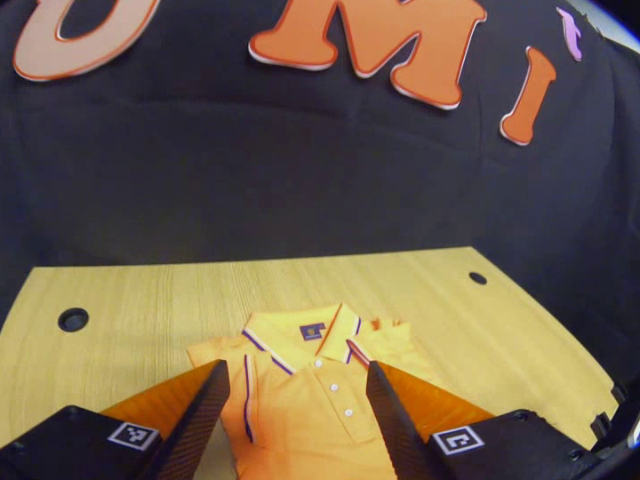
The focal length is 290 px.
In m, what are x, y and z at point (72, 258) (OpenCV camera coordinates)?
(-0.439, 0.032, 0.363)

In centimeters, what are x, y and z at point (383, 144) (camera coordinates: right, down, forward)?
(10.9, -18.4, 45.0)

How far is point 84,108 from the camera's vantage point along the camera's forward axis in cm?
23.8

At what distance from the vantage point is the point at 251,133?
0.366 meters

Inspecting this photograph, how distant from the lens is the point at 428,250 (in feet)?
2.477

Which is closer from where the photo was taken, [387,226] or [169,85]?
[169,85]

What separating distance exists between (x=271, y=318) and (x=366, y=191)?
0.992 feet

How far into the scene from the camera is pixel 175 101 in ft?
0.965

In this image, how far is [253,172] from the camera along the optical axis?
0.407 m

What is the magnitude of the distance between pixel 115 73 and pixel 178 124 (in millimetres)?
131

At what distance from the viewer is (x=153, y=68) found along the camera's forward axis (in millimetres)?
251

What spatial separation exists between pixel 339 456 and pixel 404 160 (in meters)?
0.530

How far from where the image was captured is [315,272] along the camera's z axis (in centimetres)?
57.8

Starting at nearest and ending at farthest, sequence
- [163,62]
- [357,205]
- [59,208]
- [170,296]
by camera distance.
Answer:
[163,62], [59,208], [170,296], [357,205]

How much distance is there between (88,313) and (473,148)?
0.834 m

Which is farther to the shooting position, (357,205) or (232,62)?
(357,205)

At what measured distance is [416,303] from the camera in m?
0.545

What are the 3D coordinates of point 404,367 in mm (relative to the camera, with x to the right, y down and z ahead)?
(135, 222, 386)

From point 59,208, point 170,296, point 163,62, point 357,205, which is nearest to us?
point 163,62

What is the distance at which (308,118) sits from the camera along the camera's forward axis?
0.380 m

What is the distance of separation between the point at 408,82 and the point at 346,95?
0.385 feet

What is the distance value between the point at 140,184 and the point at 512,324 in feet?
2.594

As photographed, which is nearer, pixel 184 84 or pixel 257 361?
pixel 184 84
